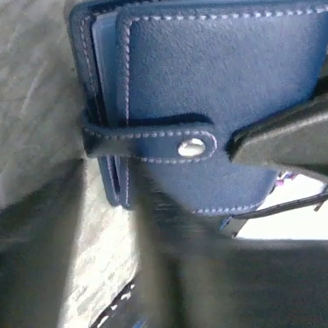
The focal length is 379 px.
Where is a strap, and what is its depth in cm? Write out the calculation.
Location: (191, 145)
Edges: (83, 134), (217, 146)
Span in the image = sqrt((217 - 83)^2 + (146 - 134)^2) = 135 px
True span ≈ 4.7 cm
Depth = focal length * true span / span in the image = 379 * 4.7 / 135 = 13.2 cm
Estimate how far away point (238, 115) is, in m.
0.127
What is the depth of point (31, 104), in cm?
12.1
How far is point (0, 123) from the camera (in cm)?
11.5
